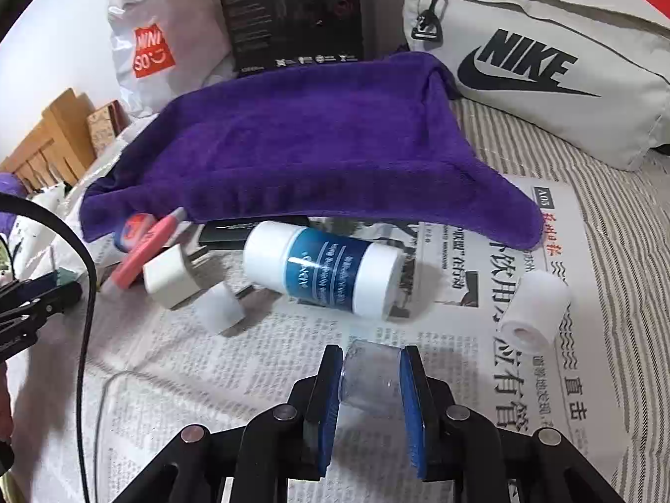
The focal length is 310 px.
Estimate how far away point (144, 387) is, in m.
0.13
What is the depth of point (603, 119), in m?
0.19
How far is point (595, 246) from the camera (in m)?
0.17
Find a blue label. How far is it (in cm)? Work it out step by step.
Pixel: (322, 276)
Endpoints: (315, 303), (332, 234)
Size in pixels = sqrt((332 - 315)^2 + (303 - 234)^2) = 71 px
Actual size ≈ 3.3 cm
Depth = focal length * actual size / size in pixels = 310 * 3.3 / 71 = 14.4 cm
